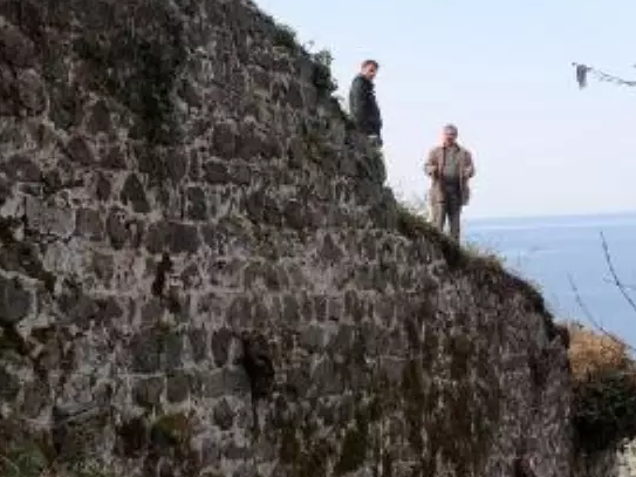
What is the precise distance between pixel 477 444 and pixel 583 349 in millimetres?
4798

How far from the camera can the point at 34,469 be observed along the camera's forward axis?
5.73 meters

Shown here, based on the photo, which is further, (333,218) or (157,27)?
(333,218)

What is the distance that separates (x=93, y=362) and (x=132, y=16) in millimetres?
1844

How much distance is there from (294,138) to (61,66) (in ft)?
7.87

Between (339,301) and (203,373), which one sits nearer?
(203,373)

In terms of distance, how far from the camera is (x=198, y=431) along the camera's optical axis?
756 centimetres

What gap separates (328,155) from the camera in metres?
9.14

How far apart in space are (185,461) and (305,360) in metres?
1.52

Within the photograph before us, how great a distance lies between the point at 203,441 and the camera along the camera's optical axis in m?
7.59

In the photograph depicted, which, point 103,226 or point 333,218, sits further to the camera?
point 333,218

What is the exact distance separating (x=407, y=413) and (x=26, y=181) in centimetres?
468

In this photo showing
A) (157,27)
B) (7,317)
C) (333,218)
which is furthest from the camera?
(333,218)

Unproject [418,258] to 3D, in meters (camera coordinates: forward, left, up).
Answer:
(10.50, -0.76, -0.15)

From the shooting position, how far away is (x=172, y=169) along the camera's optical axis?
24.4 ft

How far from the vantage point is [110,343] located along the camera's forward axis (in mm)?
6875

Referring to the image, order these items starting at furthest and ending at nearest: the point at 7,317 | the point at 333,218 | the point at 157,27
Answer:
1. the point at 333,218
2. the point at 157,27
3. the point at 7,317

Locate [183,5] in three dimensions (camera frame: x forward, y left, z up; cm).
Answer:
(759, 75, 130)

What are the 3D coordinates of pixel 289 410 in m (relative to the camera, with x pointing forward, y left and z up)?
(8.51, 0.18, -1.06)

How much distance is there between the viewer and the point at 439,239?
35.7 feet

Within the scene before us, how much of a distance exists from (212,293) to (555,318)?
7.34 m

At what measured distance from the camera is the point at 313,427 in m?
8.83

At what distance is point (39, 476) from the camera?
214 inches
